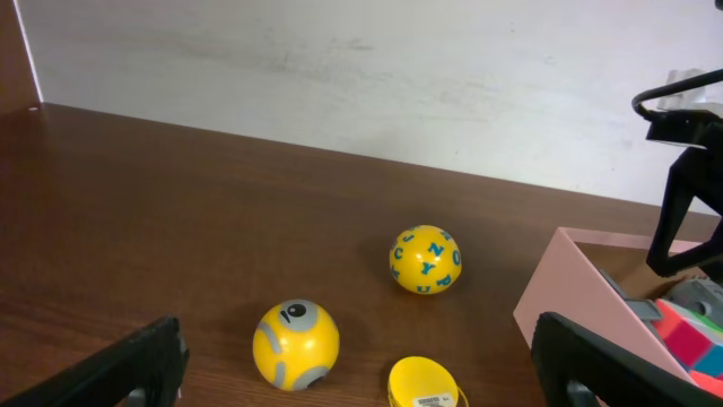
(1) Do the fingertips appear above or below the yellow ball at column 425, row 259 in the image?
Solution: below
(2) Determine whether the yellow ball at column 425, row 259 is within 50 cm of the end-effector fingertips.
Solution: yes
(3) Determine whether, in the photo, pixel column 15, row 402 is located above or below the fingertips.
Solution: below
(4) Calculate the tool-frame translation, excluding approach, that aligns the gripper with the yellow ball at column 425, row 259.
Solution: right: 5.4 cm and down: 11.1 cm
